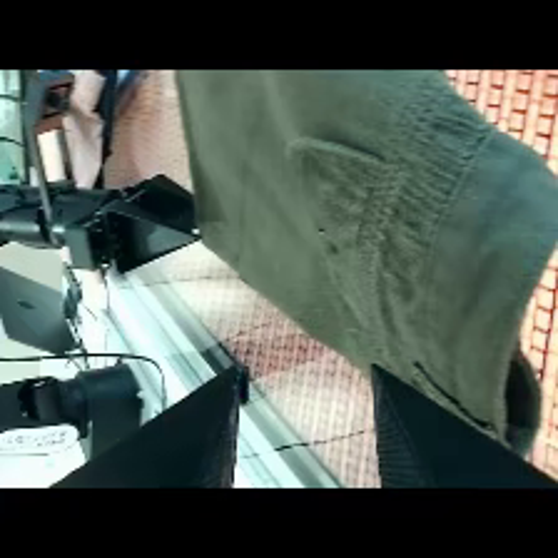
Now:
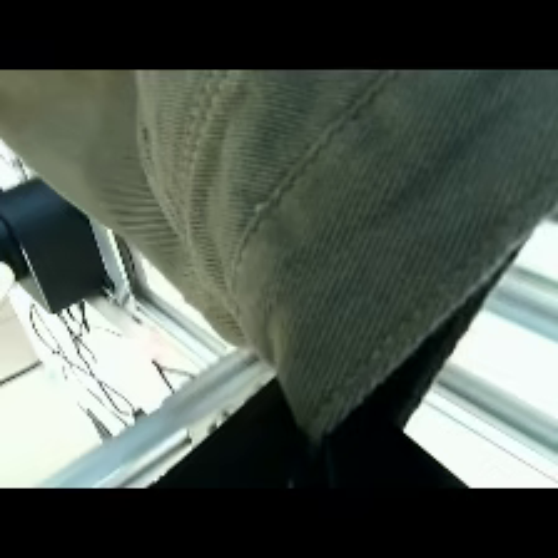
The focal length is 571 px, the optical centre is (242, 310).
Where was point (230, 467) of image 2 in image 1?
on the gripper
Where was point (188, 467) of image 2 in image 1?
on the gripper
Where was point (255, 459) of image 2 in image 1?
on the gripper
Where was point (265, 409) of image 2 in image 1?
on the gripper
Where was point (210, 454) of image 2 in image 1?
on the gripper
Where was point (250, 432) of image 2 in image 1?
on the gripper
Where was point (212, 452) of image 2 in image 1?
on the gripper
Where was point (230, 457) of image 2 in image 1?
on the gripper
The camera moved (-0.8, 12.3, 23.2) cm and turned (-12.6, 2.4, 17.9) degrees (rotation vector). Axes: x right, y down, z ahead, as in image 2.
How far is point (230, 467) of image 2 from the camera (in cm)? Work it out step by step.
Same point in image 1: it moves with the camera, so can't triangulate
Depth by eye ≈ 10.2 cm
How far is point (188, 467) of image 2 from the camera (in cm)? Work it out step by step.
Same point in image 1: it moves with the camera, so can't triangulate
Depth by eye ≈ 10.2 cm
